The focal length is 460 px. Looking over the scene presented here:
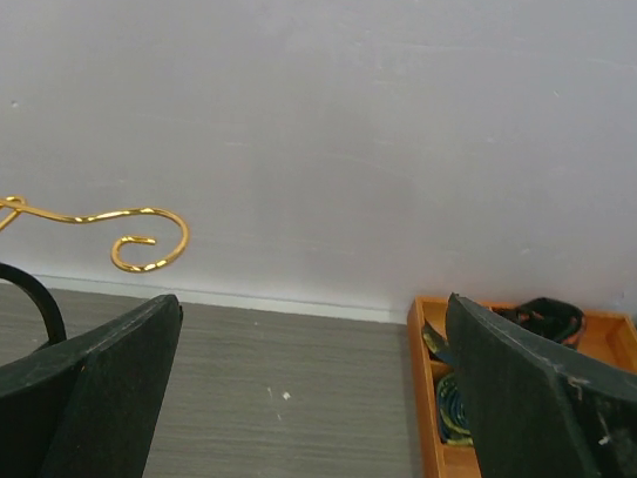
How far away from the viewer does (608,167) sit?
0.416 metres

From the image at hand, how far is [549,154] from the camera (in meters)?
0.411

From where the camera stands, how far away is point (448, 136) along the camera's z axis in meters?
0.405

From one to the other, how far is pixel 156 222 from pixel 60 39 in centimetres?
19.9

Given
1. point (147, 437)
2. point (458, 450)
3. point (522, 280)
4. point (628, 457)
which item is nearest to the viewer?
point (628, 457)

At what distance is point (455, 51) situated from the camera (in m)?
0.351

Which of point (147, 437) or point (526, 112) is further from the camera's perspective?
point (526, 112)

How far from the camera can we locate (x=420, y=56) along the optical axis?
0.356 meters

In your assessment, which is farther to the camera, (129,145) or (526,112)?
(129,145)

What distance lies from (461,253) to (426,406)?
0.169m

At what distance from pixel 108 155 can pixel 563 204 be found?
17.49 inches

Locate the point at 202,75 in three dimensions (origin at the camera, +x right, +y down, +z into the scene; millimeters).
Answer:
(-95, -133, 378)

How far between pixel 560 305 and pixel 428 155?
23.5cm

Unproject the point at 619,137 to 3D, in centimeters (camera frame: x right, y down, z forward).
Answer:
(25.9, -8.7, 39.5)

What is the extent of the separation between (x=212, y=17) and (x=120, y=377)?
31.2 cm

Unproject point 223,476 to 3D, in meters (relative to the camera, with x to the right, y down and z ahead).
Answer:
(-0.089, 0.223, 0.424)

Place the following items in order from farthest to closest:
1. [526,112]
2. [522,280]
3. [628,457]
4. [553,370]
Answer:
[522,280] > [526,112] > [553,370] > [628,457]

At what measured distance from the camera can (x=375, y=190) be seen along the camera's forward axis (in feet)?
1.486

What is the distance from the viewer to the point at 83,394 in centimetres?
8.9

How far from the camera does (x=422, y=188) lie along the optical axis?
447mm

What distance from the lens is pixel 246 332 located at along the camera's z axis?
0.533m

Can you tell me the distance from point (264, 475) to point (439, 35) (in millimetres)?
408
